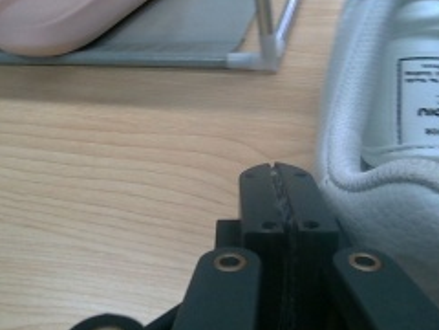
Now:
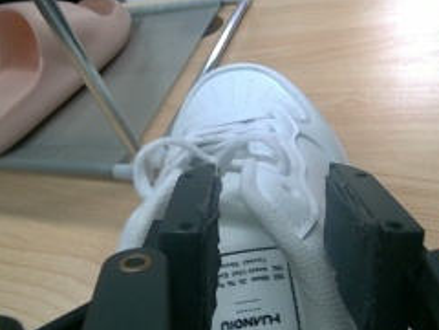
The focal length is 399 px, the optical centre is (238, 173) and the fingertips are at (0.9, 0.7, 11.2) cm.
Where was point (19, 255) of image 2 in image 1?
[129, 137]
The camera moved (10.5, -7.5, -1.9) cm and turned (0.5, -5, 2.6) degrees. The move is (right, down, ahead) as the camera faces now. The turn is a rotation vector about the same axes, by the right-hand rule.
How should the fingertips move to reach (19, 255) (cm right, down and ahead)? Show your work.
Match in image 1: (129, 137)
Lens distortion: small
With the camera's turn undone = (129, 137) rotated by (-0.5, 5, -2.6) degrees = (164, 145)
Parallax in x = 164 - 19 = 145 px
Pixels from centre = 164 - 238 = -74 px
Depth = (focal length · move right - pixels from centre · move ahead) / parallax = (399 · 10.5 - (-74) · (-1.9)) / 145 = (4189.5 - 140.6) / 145 = 4048.9 / 145 = 27.9 cm
Right of the camera = (x - centre x) · depth / focal length = (19 - 238) · 27.9 / 399 = -15.3 cm
Down from the camera = (y - centre y) · depth / focal length = (255 - 173) · 27.9 / 399 = 5.7 cm
Offset = (right, down, depth) - fingertips = (-15.3, 5.7, 27.9) - (0.9, 0.7, 11.2) = (-16.2, 5.0, 16.7) cm
Between the fingers? no
